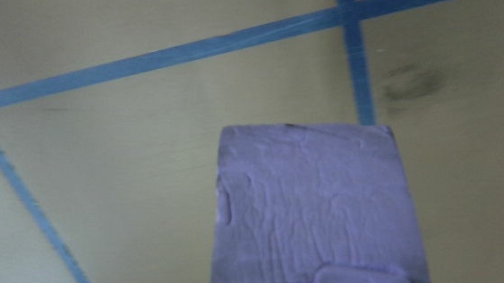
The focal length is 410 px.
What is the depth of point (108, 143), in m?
0.266
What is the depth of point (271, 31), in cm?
22.2
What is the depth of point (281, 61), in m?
0.230
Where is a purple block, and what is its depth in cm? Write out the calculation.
Pixel: (314, 248)
Edges: (213, 248), (423, 248)
Apparent span = 423 - 213 = 210 px
Actual span ≈ 5.9 cm
Depth = focal length * actual span / apparent span = 410 * 5.9 / 210 = 11.5 cm
